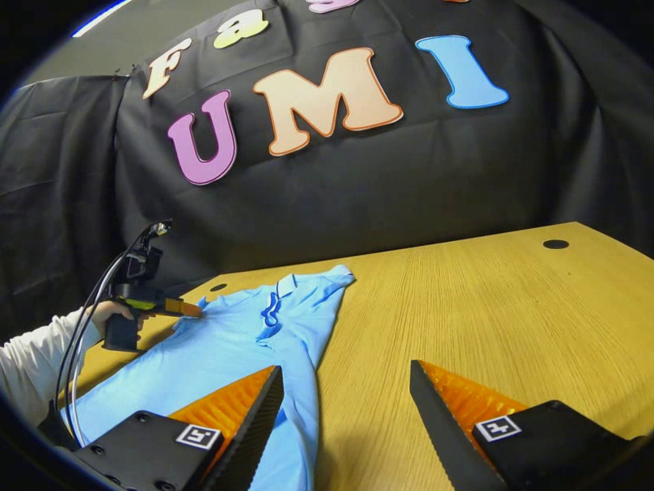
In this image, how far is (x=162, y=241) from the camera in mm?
847

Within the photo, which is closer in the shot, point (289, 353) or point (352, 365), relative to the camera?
point (352, 365)

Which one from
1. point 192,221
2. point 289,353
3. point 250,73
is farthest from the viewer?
point 192,221

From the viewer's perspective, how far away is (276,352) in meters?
0.295

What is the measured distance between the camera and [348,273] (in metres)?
0.517

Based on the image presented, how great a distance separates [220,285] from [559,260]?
0.841 metres

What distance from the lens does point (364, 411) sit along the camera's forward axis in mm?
173

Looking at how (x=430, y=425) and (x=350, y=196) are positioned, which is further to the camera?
(x=350, y=196)

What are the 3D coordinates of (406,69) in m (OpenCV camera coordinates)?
(0.182, -0.497, 0.474)

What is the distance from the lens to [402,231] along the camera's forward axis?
1.991 feet

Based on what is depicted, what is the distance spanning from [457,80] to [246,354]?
29.93 inches

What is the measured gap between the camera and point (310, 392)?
0.656ft

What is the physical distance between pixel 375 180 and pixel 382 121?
167 mm

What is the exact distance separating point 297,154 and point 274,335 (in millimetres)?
500

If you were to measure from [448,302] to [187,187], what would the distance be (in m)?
0.823

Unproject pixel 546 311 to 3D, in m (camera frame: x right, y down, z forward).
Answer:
(0.253, 0.084, 0.209)

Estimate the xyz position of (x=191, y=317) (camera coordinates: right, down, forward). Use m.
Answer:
(-0.291, 0.168, 0.474)

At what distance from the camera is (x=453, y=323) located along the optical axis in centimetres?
26.2

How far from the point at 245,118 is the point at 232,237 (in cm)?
41.2

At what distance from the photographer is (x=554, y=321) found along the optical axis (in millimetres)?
187

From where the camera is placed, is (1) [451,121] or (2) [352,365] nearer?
(2) [352,365]

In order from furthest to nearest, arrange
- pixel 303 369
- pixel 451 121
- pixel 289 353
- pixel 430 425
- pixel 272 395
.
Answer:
pixel 451 121, pixel 289 353, pixel 303 369, pixel 272 395, pixel 430 425

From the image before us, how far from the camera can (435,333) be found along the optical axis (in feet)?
0.839
